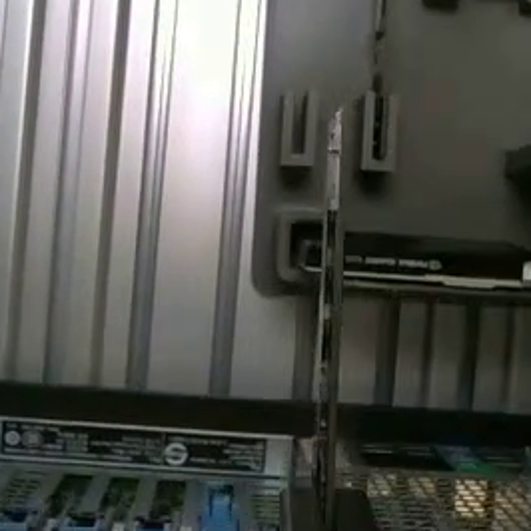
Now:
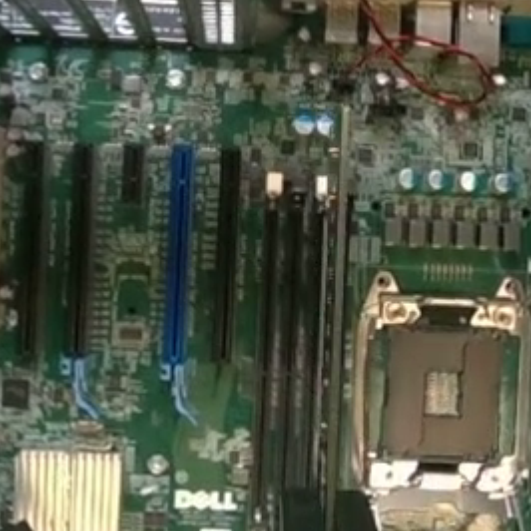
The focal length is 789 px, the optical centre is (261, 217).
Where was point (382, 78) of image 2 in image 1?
hidden
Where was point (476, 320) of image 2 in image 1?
out of view
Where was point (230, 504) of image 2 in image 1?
out of view
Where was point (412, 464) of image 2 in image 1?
out of view
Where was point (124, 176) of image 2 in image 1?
out of view
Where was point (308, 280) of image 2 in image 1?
out of view
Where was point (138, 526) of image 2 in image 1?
out of view
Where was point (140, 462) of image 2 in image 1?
out of view
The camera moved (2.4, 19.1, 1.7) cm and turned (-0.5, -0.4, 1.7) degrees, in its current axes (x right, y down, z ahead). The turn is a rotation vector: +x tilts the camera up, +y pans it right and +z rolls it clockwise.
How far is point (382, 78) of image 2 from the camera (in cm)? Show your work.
Same point in image 1: hidden, so can't triangulate
Depth by eye ~ 32.9 cm
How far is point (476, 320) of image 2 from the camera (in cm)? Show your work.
Same point in image 1: out of view, so can't triangulate
Depth by eye ~ 34.1 cm
